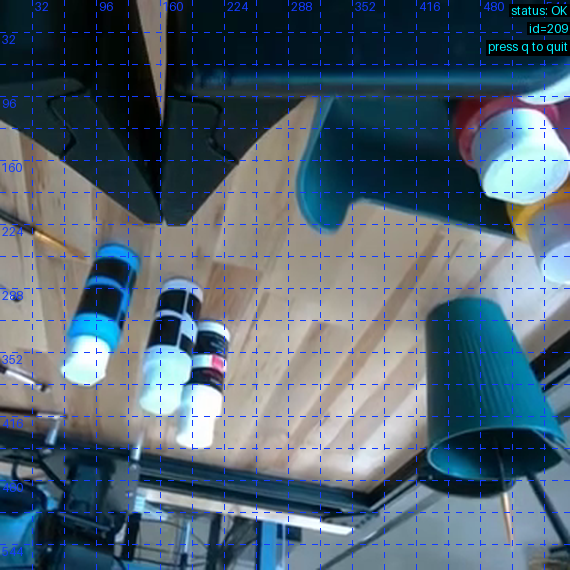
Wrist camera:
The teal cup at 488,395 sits 30.8 cm from the camera.
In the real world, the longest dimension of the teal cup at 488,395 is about 11.8 cm.
